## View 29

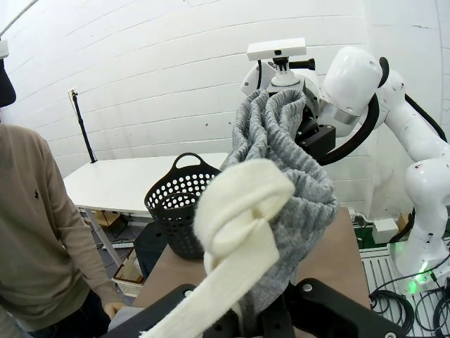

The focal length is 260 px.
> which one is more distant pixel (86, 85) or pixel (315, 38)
pixel (86, 85)
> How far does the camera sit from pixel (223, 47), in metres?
1.47
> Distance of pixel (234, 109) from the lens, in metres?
1.64
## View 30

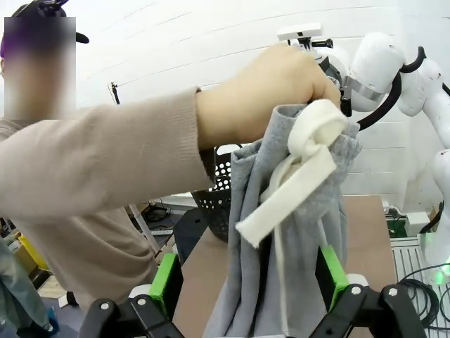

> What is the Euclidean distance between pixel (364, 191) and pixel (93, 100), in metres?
2.60
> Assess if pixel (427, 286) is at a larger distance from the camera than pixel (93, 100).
no
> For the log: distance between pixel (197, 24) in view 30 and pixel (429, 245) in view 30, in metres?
1.81
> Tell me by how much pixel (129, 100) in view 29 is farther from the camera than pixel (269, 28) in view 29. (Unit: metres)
0.45
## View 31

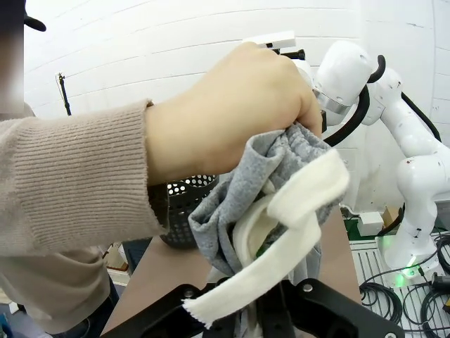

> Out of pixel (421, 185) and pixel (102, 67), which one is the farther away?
pixel (102, 67)
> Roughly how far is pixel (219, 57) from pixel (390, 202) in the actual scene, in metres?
1.67
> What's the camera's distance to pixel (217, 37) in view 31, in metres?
1.43
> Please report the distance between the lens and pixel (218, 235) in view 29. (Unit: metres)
0.06
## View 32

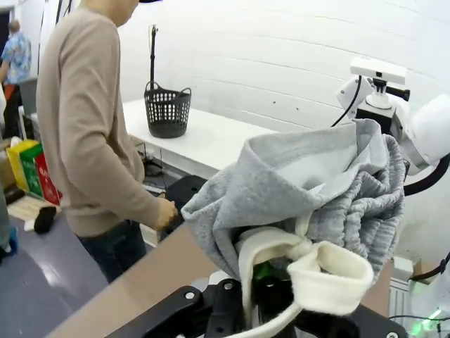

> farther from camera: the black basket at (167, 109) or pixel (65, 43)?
black basket at (167, 109)
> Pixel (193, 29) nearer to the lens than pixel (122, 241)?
no
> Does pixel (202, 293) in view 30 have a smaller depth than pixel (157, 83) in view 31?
yes
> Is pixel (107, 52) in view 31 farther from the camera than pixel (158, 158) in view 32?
no
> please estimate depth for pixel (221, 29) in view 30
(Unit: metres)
1.52
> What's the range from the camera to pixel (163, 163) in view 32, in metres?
2.66
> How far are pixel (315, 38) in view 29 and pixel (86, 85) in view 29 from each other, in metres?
1.78
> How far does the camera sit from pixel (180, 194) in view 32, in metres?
1.29
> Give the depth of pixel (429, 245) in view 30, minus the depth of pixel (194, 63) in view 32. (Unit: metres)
-1.24
